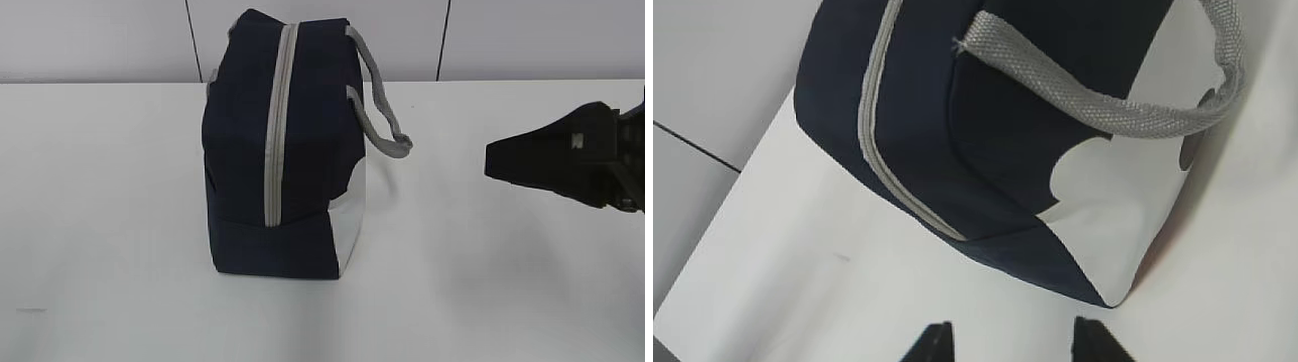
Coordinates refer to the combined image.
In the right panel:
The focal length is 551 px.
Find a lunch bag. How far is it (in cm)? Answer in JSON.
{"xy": [992, 119], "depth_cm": 24.2}
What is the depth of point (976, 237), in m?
0.334
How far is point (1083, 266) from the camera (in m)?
0.340
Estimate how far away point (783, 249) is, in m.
0.640
